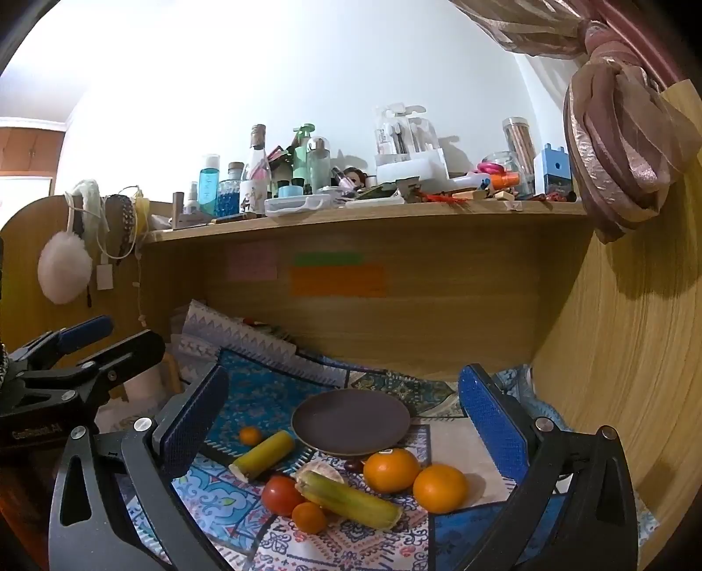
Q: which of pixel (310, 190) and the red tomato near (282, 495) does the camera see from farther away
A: Pixel (310, 190) is the farther one.
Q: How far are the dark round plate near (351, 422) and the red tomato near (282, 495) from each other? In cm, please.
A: Looks like 21.5cm.
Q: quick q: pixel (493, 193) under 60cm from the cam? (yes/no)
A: Yes
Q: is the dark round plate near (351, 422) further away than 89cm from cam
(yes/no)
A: No
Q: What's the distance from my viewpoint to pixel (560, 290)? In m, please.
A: Roughly 0.339m.
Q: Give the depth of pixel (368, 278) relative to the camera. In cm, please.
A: The camera is 53.2cm from pixel (368, 278).
